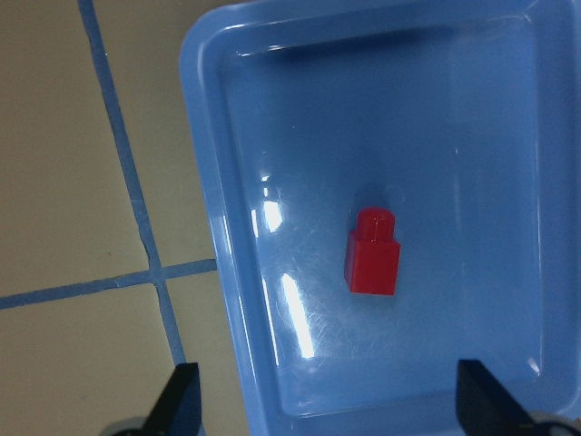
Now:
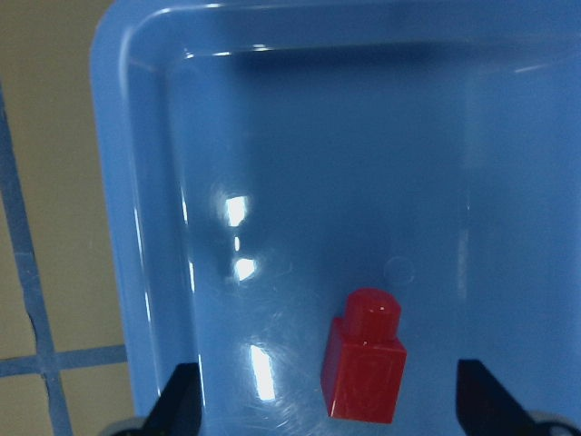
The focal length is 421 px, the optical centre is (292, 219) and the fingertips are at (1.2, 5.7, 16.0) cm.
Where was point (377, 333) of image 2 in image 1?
[379, 234]
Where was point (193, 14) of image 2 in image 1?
[244, 28]
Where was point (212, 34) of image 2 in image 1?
[255, 40]
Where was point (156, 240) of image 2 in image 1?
[229, 186]
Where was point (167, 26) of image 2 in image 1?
[226, 38]
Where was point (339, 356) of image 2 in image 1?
[354, 251]
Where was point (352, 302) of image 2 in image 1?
[361, 216]
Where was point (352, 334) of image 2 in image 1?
[362, 237]
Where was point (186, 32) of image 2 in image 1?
[238, 40]
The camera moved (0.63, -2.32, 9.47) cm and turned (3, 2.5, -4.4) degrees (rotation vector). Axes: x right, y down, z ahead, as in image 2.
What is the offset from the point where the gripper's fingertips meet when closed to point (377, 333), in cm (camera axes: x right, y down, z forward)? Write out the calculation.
In image 1: (379, 234)
Lens distortion: small
With the camera's turn undone = (379, 234) rotated by (-3, -2.5, 4.4) degrees = (358, 262)
Shift in y = 262 - 333 = -71 px
Pixels from centre = 262 - 219 = 43 px
Depth = (focal length × move down - pixels from centre × move ahead) / shift = (421 × (-2.32) - 43 × 9.47) / (-71) = (-976.72 - 407.21) / (-71) = -1383.93 / (-71) = 19.5 cm
Right of the camera = (x - centre x) × depth / focal length = (377 - 292) × 19.5 / 421 = 3.9 cm
Down from the camera = (y - centre y) × depth / focal length = (333 - 219) × 19.5 / 421 = 5.3 cm
Offset = (right, down, depth) - fingertips = (3.9, 5.3, 19.5) - (1.2, 5.7, 16.0) = (2.7, -0.4, 3.5) cm
If I closed now, would that point be between the fingertips? no
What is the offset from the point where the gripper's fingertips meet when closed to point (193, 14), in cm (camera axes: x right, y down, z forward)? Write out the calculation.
In image 1: (244, 28)
Lens distortion: small
With the camera's turn undone = (244, 28) rotated by (-3, -2.5, 4.4) degrees = (240, 49)
Shift in x = 240 - 193 = 47 px
Pixels from centre = 240 - 292 = -52 px
Depth = (focal length × move right - pixels from centre × move ahead) / shift = (421 × 0.63 - (-52) × 9.47) / 47 = (265.23 - (-492.44)) / 47 = 757.67 / 47 = 16.1 cm
Right of the camera = (x - centre x) × depth / focal length = (193 - 292) × 16.1 / 421 = -3.8 cm
Down from the camera = (y - centre y) × depth / focal length = (14 - 219) × 16.1 / 421 = -7.8 cm
Offset = (right, down, depth) - fingertips = (-3.8, -7.8, 16.1) - (1.2, 5.7, 16.0) = (-5.0, -13.5, 0.1) cm
If I closed now, would that point be between the fingertips? no
